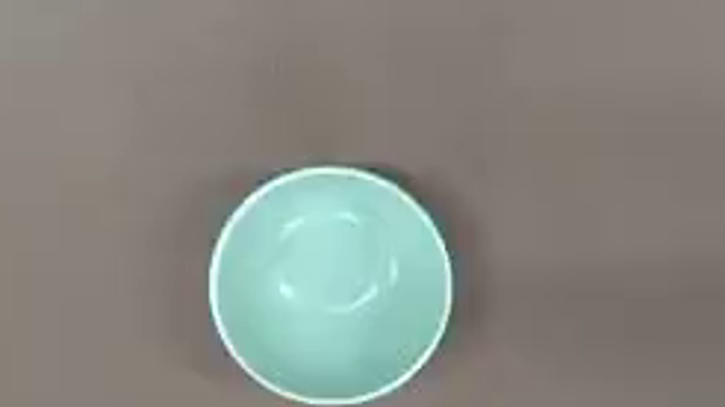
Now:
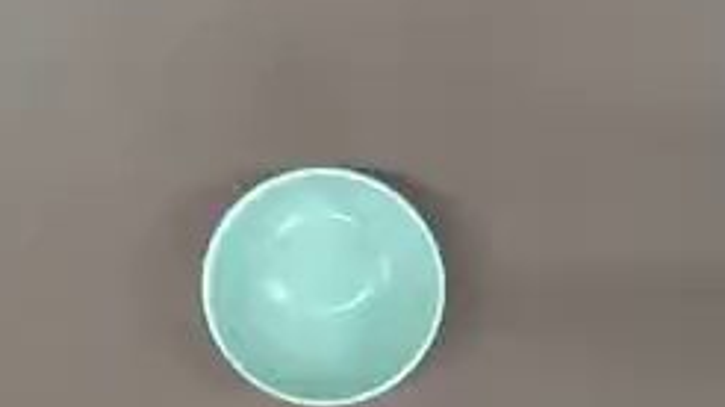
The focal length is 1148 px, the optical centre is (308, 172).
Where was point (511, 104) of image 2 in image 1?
[519, 105]
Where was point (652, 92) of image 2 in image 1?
[660, 94]
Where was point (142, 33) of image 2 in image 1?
[150, 31]
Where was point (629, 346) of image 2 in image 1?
[635, 348]
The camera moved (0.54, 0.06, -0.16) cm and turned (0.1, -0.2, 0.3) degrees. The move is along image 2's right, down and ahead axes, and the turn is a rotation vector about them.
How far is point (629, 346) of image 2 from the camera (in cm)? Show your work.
In image 1: (635, 348)
Lens distortion: small
With the camera's turn undone = (635, 348) rotated by (-0.1, 0.2, -0.3) degrees = (640, 349)
Parallax in x = 640 - 629 = 11 px
Pixels from centre = 640 - 308 = 332 px
Depth = (focal length * move right - pixels from centre * move ahead) / parallax = (1148 * 0.54 - 332 * (-0.16)) / 11 = (619.92 - (-53.12)) / 11 = 673.04 / 11 = 61.2 cm
